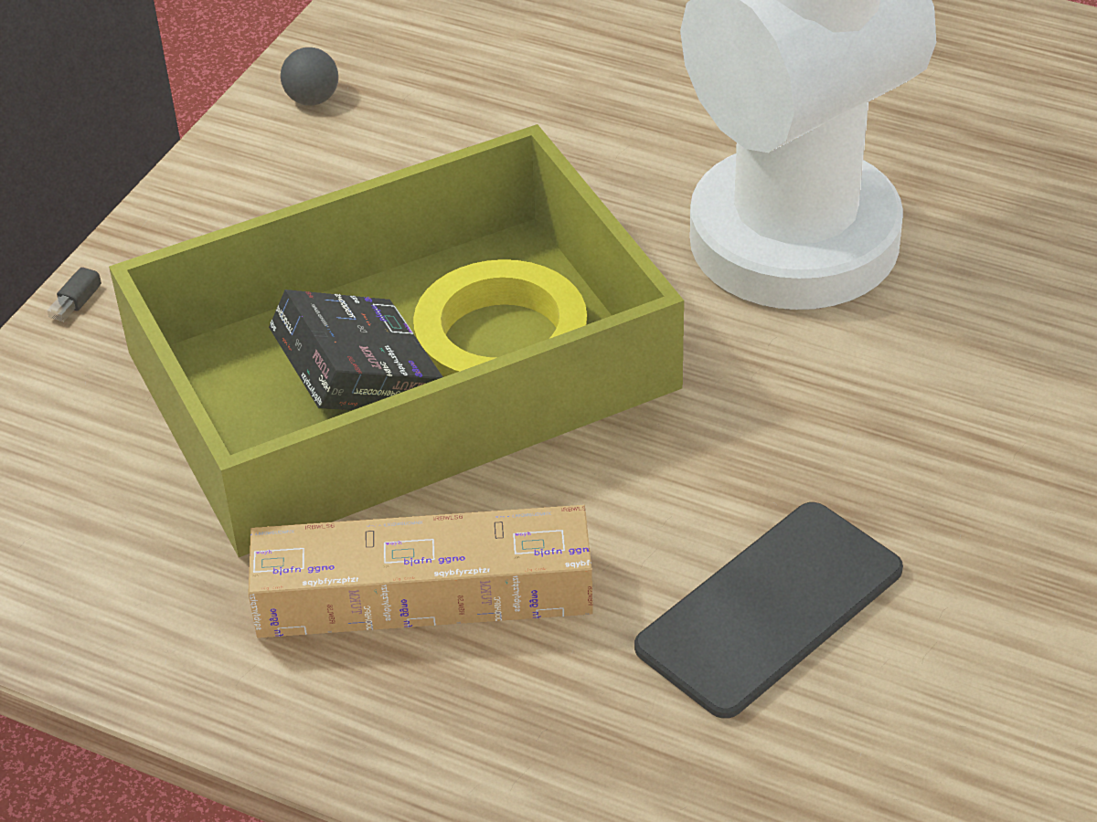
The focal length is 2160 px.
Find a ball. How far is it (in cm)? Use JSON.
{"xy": [309, 76], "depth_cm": 155.5}
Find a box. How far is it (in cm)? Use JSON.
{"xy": [420, 571], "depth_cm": 121.0}
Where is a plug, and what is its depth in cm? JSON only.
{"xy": [74, 293], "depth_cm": 142.7}
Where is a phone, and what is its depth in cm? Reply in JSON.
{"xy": [767, 609], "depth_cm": 122.4}
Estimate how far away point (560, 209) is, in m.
1.43
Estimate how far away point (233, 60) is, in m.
2.87
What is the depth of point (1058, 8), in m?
1.64
